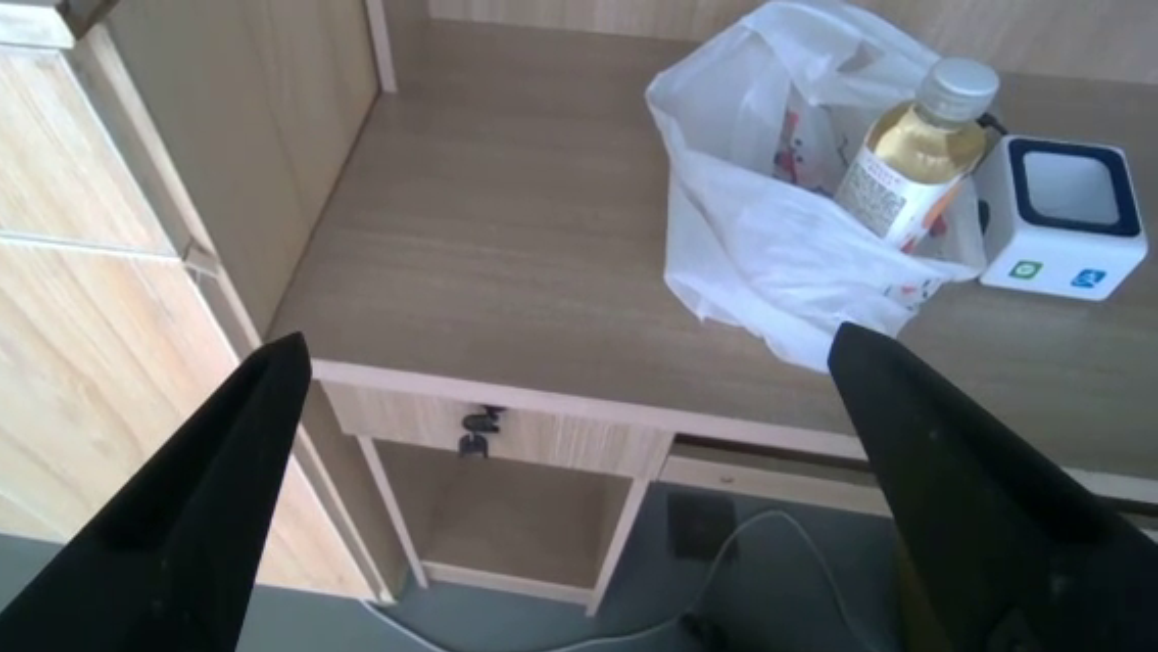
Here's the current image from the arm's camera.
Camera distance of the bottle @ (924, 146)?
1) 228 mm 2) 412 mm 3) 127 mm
2)
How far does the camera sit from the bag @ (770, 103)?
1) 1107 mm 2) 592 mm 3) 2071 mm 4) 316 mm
2)
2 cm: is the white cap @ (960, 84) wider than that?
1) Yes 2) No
1)
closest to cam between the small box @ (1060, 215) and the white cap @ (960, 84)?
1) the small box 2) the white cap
2)
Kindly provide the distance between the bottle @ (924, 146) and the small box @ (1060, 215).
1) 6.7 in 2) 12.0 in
1)
